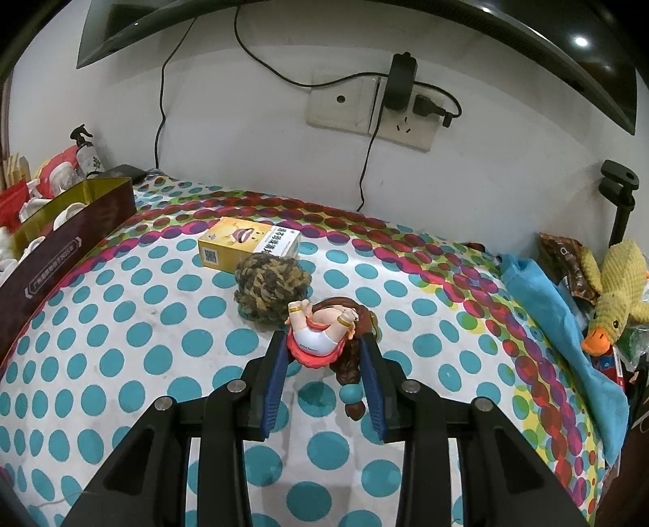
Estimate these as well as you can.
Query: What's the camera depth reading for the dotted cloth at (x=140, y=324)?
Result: Estimated at 6.3 in.
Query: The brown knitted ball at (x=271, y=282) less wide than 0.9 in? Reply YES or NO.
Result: NO
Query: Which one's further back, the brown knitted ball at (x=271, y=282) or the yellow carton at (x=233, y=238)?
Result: That's the yellow carton.
